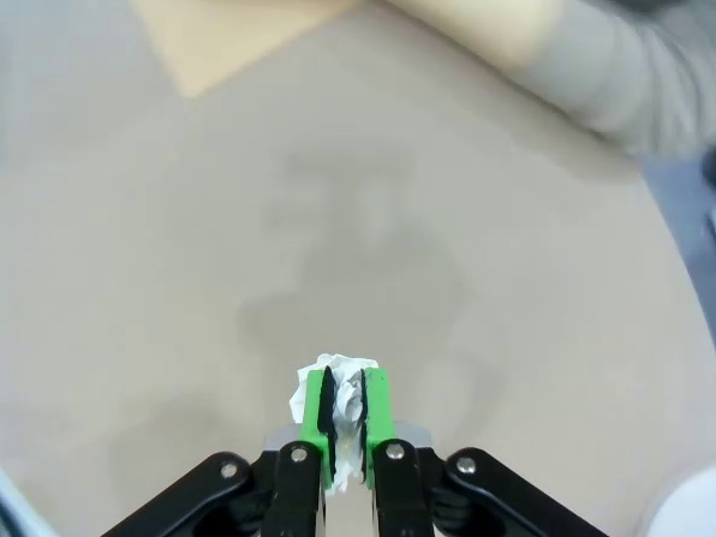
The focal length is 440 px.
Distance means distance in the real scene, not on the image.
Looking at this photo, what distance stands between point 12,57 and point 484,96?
37.7cm

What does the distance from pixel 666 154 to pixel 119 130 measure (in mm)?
384

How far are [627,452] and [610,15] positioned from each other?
34.1 cm

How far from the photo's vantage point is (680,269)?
293 mm

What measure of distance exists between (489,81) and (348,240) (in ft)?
0.481

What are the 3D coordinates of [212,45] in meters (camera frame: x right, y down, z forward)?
(-0.099, -0.152, 0.259)

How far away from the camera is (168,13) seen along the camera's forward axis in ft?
0.835

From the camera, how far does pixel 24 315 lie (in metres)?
0.265

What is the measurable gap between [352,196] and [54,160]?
221 mm

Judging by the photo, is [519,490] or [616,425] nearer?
[519,490]

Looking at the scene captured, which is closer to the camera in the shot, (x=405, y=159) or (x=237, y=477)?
(x=237, y=477)

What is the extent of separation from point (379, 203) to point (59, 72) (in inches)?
10.41

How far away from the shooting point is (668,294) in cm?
29.4

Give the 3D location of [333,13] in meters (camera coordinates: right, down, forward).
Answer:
(-0.017, -0.173, 0.261)

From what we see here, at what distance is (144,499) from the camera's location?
0.282 m

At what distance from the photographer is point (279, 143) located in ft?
0.878

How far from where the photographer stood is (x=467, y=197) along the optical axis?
0.910 feet

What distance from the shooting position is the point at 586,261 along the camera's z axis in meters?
0.287

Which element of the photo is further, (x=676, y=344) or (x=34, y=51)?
(x=676, y=344)

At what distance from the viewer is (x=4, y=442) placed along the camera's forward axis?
27.0 centimetres

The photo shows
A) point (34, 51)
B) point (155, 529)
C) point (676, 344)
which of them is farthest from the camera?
point (676, 344)

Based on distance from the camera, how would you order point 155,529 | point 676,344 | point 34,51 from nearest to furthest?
point 155,529, point 34,51, point 676,344

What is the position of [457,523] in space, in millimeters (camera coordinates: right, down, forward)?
(24, 61, 91)
